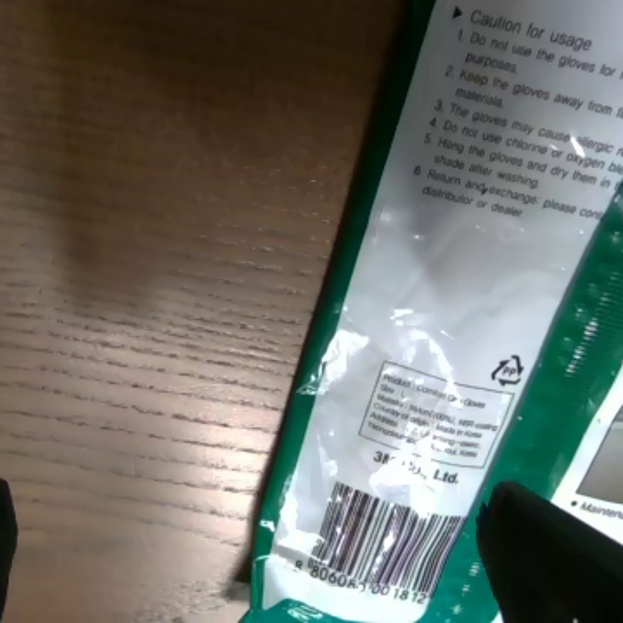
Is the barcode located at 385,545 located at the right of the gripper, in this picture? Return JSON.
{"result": true}

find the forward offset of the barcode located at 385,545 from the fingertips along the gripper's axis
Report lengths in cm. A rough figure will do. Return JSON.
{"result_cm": 4}

